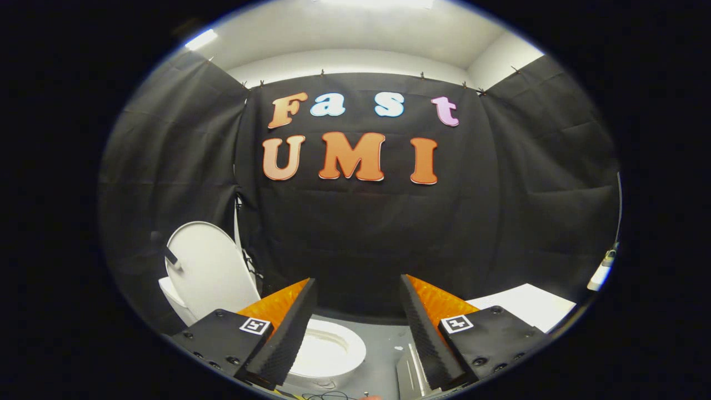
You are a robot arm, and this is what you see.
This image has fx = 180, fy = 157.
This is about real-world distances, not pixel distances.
what is distance between the spot at x=324, y=100 and the spot at x=326, y=204 875 mm.
Now find how far the spot at x=497, y=151 is from the spot at x=257, y=254. 2054 mm.
In this photo, does the spot at x=339, y=335 lie less than 1200 mm from the point the shot was taken from? Yes.
depth of the spot at x=497, y=151 921 mm.
i need the depth for the spot at x=326, y=204 1099 mm.
Hey, which is nearer the camera, the spot at x=312, y=192 or the spot at x=257, y=254? The spot at x=312, y=192.
Camera distance of the spot at x=324, y=100? 1101 mm.
How far is the spot at x=343, y=287 from me, looking through this camera? 1162 mm.
